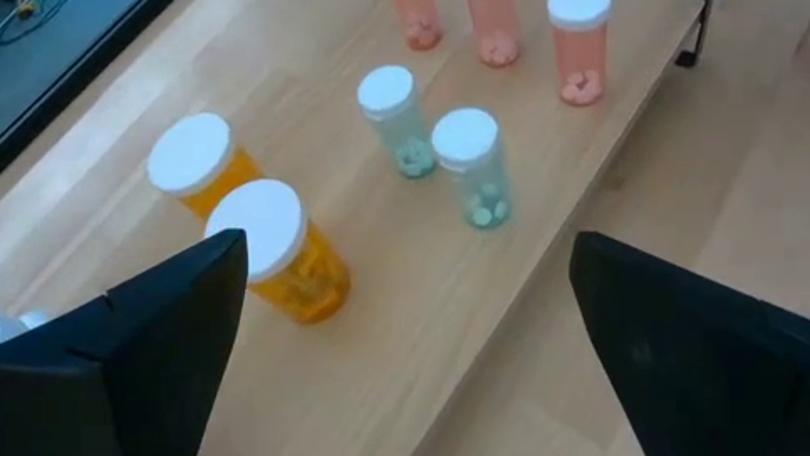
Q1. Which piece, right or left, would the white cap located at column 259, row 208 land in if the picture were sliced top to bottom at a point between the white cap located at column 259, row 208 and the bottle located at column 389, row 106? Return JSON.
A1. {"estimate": "left"}

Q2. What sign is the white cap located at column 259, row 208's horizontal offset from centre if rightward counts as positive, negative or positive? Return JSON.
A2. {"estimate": "negative"}

